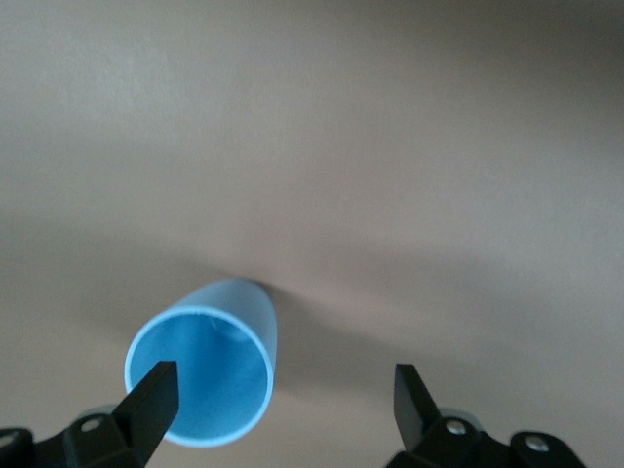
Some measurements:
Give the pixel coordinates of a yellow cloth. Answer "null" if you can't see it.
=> null
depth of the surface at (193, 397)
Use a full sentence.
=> The surface at (193, 397) sits 23.8cm from the camera.
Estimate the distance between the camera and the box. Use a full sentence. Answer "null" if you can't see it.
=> null
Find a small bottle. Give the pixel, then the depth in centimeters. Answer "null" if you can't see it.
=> null
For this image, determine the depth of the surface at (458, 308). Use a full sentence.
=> Seen from the camera, the surface at (458, 308) lies at a depth of 29.7cm.
